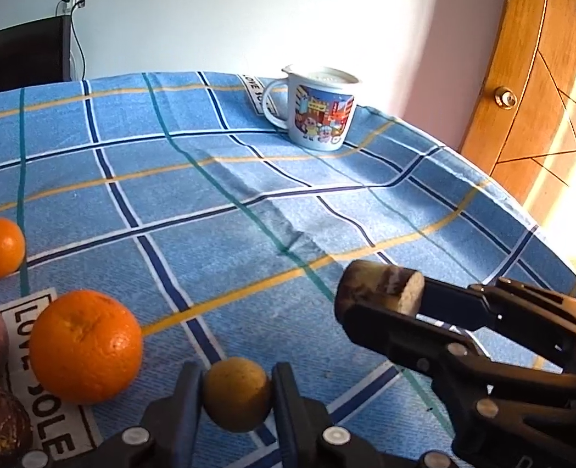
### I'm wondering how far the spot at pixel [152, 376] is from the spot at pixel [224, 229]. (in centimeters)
Roughly 11.4 centimeters.

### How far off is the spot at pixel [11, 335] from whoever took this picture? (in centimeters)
Roughly 11.4 centimeters.

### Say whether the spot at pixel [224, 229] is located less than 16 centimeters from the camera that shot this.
No.

